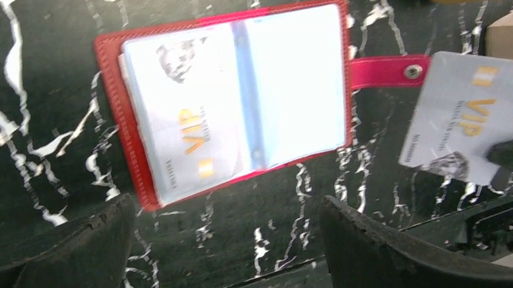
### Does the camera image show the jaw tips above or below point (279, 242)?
above

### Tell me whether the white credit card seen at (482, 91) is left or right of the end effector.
right

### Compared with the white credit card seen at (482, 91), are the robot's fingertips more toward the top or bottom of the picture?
bottom

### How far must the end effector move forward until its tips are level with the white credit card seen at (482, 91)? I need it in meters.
0.06 m

